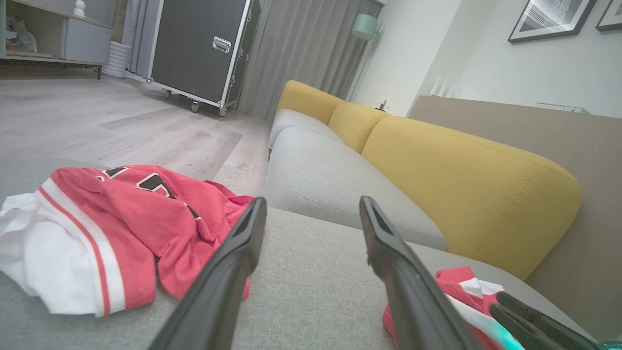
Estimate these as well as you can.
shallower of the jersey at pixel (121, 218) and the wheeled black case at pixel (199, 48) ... the jersey
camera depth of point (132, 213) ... 20.9 cm
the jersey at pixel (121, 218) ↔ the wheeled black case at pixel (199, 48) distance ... 247.9 cm
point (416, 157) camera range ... 111.1 cm
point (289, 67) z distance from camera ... 331.0 cm
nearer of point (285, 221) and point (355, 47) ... point (285, 221)
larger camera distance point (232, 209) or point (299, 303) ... point (232, 209)
